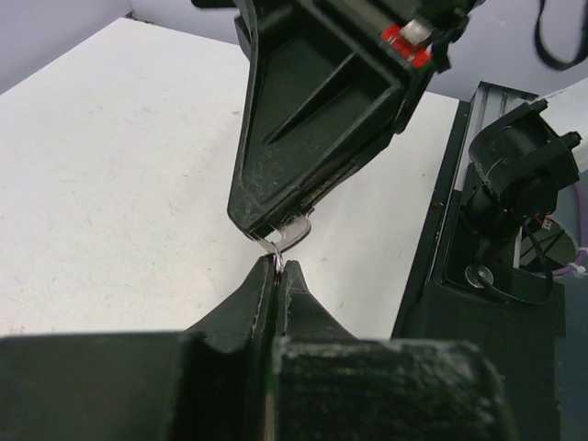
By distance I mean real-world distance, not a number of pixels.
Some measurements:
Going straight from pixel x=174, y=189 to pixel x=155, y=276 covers 12.7 cm.
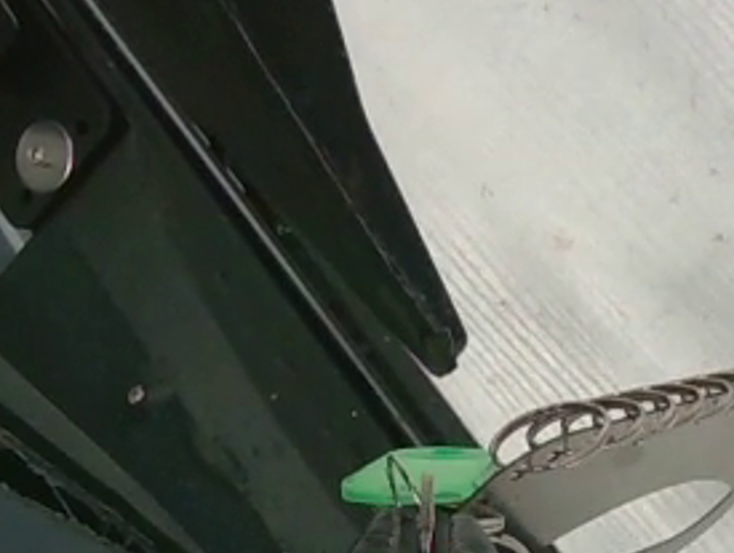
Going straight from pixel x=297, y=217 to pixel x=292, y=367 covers 26.1 cm.
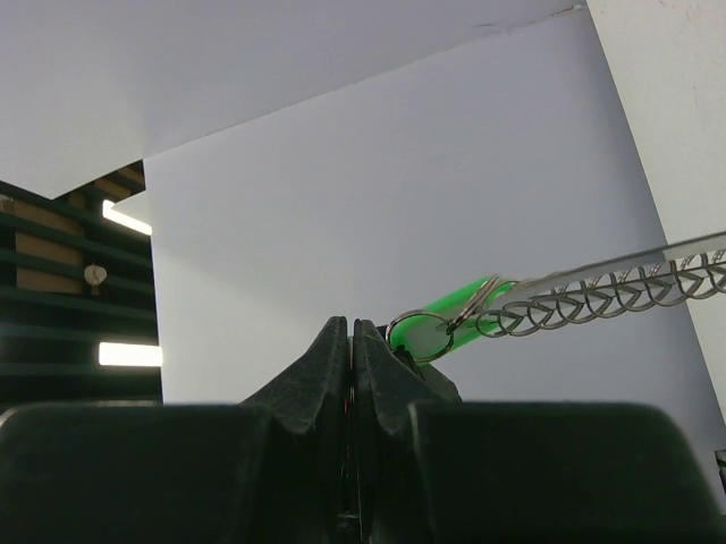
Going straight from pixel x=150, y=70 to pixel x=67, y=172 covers 40.6 cm.
